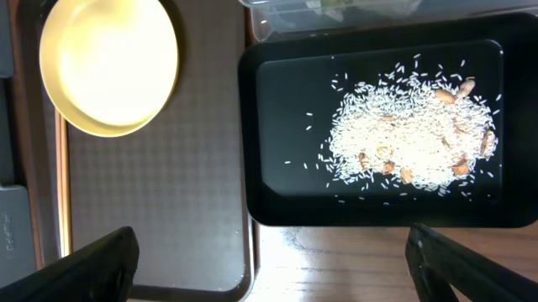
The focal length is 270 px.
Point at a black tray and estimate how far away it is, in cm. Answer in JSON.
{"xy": [288, 70], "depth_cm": 30.2}
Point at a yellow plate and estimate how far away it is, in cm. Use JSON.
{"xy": [109, 59], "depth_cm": 33.4}
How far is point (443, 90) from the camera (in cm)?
27.4
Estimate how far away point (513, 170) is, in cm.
26.8
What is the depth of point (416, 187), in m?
0.29
